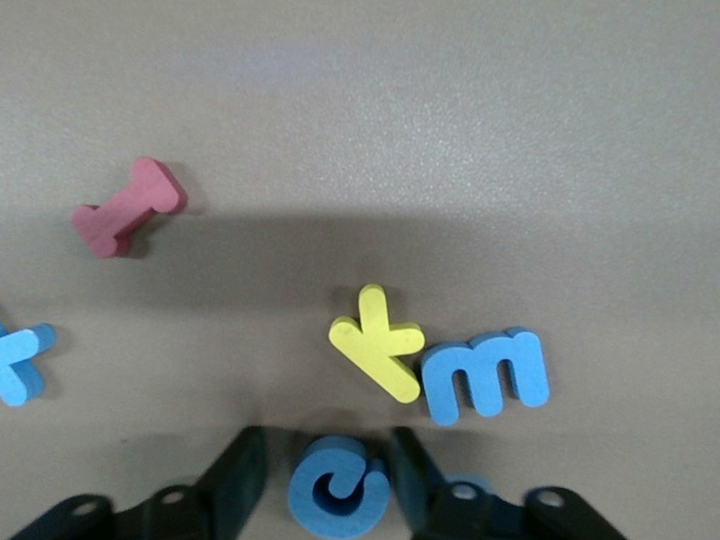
pixel x=625, y=196 distance from viewpoint	138 mm
pixel x=698, y=475 z-depth	149 mm
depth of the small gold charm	not in this picture
yellow letter position in the image	x=379, y=341
